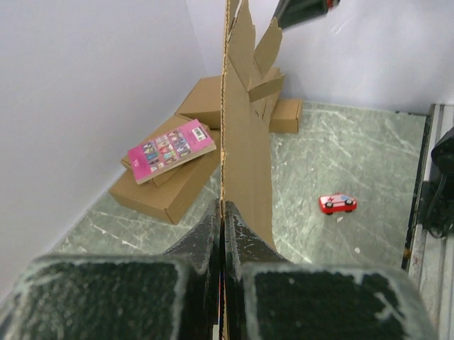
**Question:** Nudging the red toy ambulance so it sits further from the image's vertical centre line means moving it which way, right or left?
(1) left
(2) right
**Answer:** 2

**Question:** If I flick the red toy ambulance sideways toward whichever left-or-right border of the image is farthest, does it go right or left?
(1) right
(2) left
**Answer:** 2

